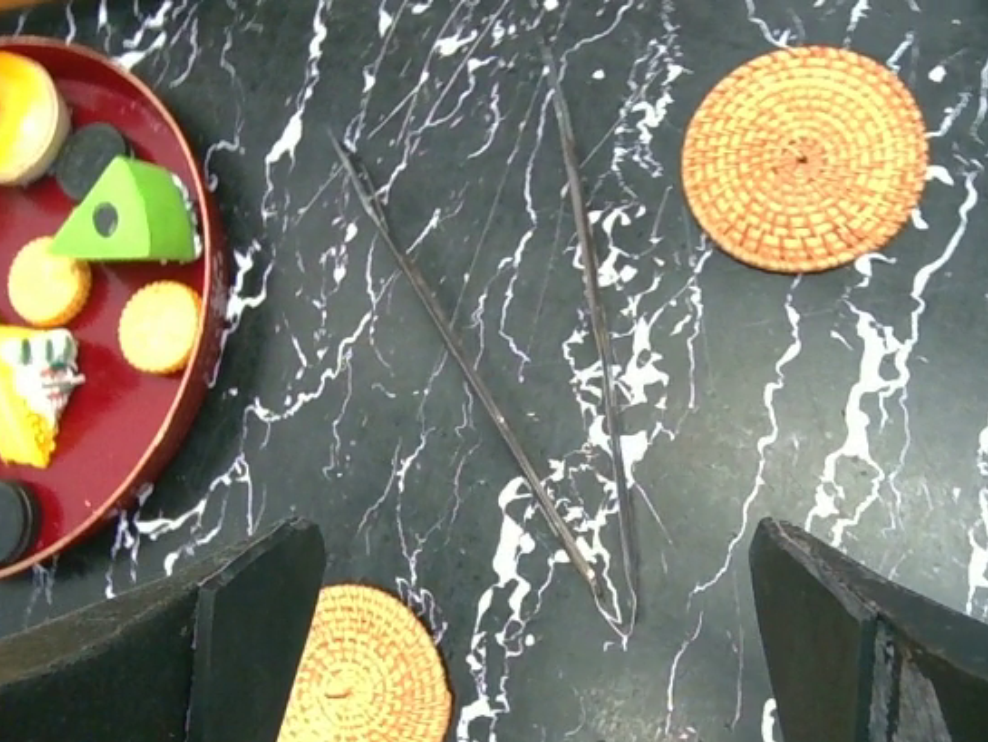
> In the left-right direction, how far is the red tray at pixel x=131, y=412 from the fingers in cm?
left by 22.1
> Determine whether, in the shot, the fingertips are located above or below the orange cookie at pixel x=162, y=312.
Below
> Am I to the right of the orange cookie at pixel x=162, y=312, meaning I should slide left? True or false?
True
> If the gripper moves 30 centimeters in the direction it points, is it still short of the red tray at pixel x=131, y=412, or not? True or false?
False
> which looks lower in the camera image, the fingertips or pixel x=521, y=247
The fingertips
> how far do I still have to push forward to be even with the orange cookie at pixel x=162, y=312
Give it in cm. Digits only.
22.9
